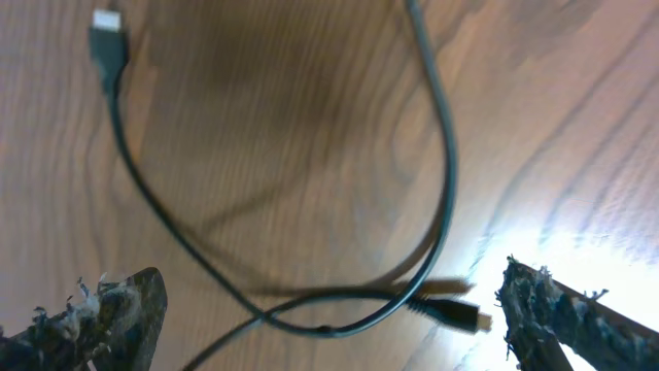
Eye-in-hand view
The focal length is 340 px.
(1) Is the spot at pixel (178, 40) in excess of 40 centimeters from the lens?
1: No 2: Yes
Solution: 1
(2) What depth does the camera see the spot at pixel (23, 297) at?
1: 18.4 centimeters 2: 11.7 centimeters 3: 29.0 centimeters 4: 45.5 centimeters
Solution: 3
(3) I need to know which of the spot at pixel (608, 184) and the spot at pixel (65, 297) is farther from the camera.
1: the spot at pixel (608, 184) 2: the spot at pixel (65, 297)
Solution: 2
